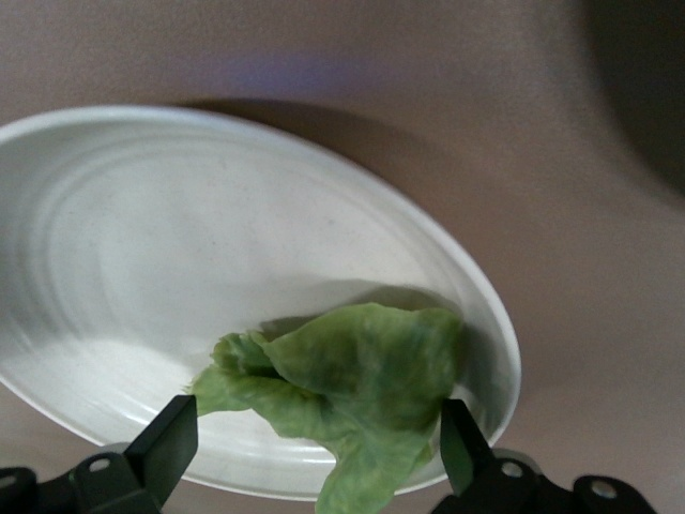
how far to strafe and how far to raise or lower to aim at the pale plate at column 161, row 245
left: 5.1 centimetres, then up: 7.0 centimetres

